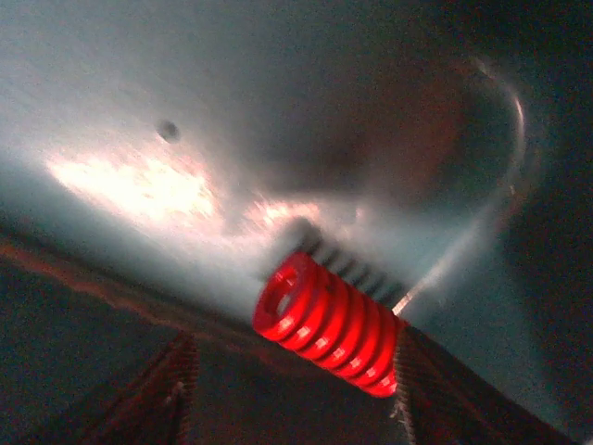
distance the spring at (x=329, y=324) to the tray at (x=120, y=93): 9 centimetres
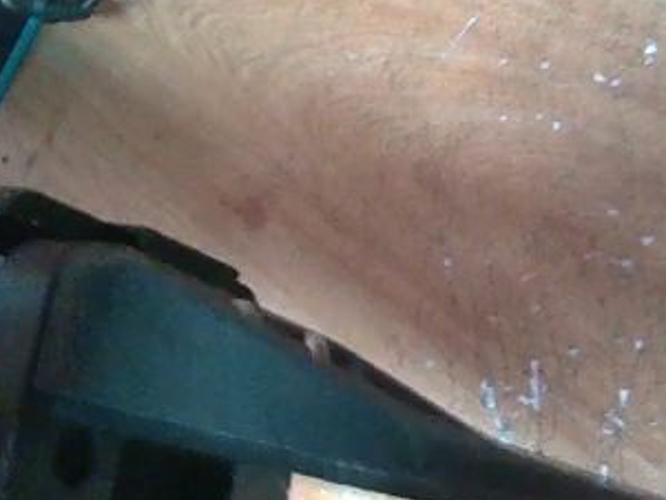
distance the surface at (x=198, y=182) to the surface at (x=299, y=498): 14 centimetres
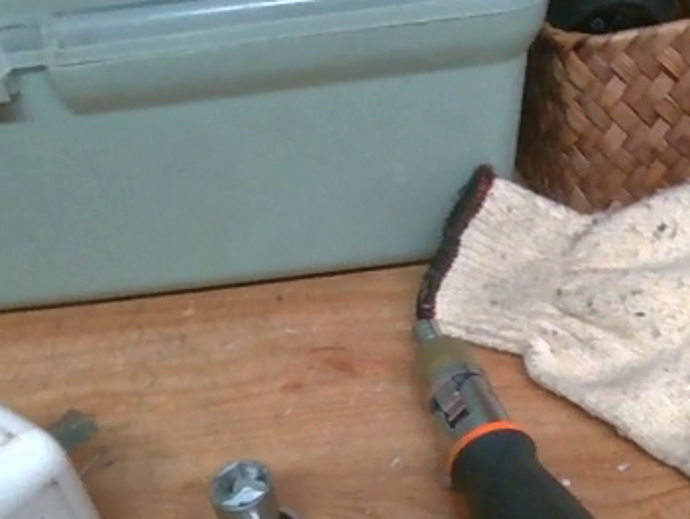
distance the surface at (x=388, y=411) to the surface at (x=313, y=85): 11 centimetres
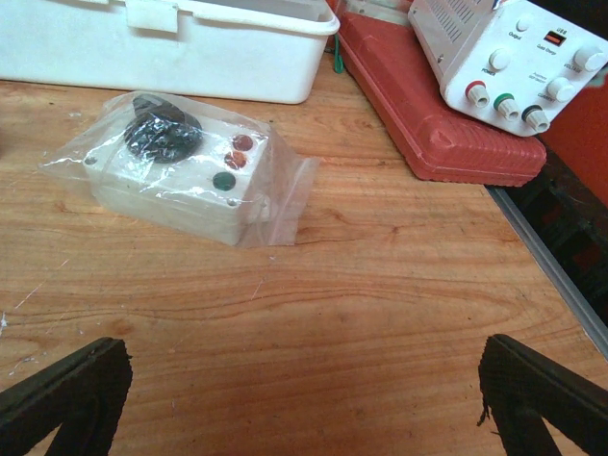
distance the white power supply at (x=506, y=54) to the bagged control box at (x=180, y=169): 23 centimetres
